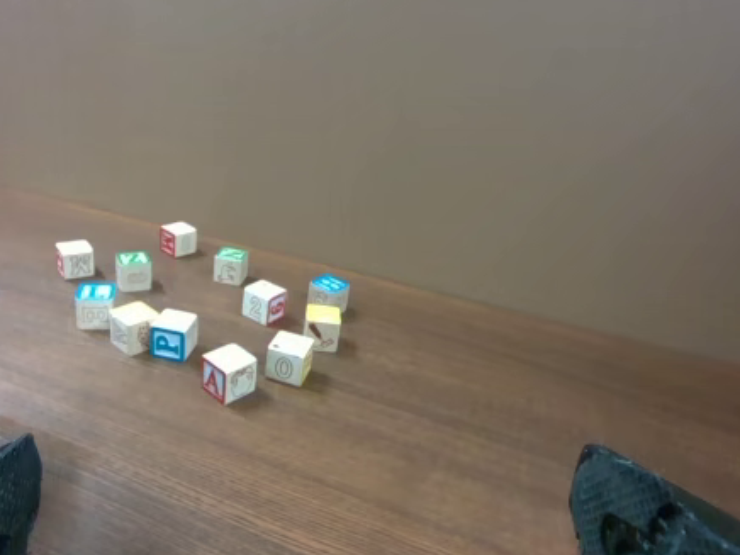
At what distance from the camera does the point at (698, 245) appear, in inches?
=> 22.3 inches
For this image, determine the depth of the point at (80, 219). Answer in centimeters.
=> 66.1 centimeters
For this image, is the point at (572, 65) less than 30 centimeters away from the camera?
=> No
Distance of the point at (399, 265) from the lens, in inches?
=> 25.3 inches
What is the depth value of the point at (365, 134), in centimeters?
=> 59.6 centimeters
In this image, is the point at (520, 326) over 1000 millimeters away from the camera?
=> No
